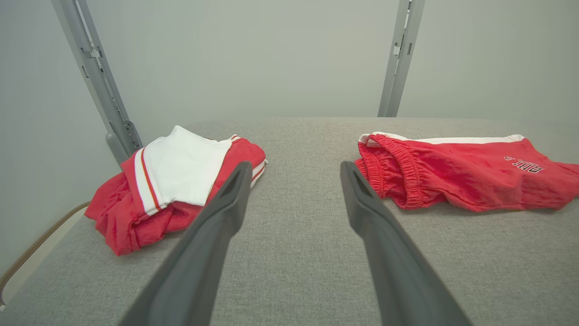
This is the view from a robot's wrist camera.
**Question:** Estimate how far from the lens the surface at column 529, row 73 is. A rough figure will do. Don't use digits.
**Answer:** Seventy-three centimetres.

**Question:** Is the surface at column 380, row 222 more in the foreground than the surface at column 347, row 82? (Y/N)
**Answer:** Y.

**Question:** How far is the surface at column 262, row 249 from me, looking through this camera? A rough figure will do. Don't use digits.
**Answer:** Twenty-three centimetres.

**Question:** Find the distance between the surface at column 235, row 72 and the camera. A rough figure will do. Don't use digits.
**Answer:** Seventy-seven centimetres.

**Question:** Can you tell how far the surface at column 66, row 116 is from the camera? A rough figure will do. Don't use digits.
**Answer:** Fifty-eight centimetres.

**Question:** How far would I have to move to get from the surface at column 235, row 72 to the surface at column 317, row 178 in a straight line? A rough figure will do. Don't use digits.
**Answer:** Sixty centimetres.

